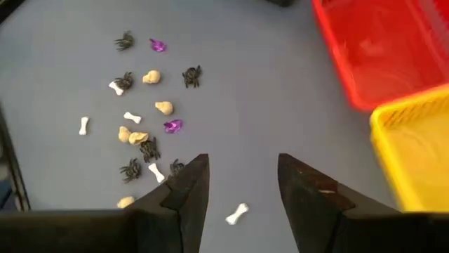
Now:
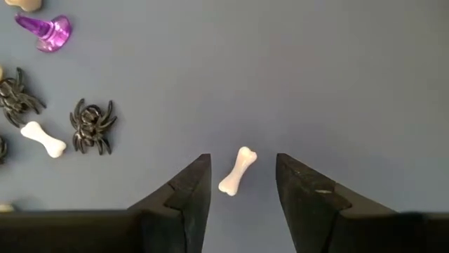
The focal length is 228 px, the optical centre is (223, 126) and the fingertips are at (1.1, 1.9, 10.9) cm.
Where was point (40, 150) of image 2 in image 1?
[153, 176]
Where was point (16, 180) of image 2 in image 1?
[139, 187]
